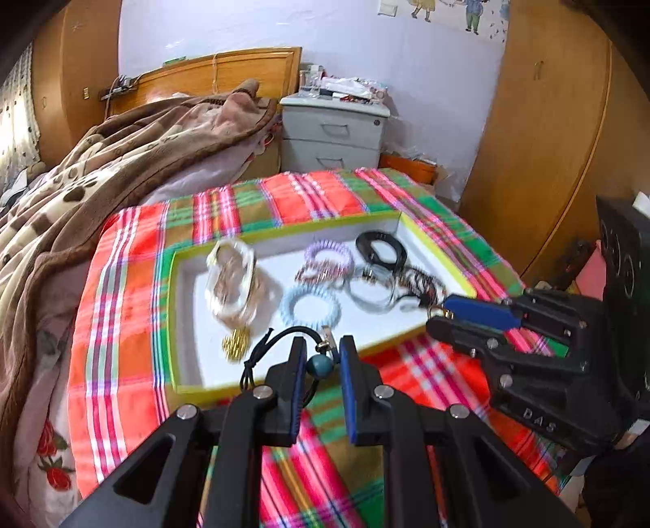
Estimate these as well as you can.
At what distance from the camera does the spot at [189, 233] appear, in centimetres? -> 29.5 cm
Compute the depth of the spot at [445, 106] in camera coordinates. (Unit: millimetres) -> 992 mm
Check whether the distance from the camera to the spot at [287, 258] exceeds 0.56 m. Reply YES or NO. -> NO
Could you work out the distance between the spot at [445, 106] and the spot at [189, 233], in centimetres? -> 140.5 cm
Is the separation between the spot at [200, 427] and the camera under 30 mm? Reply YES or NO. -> NO
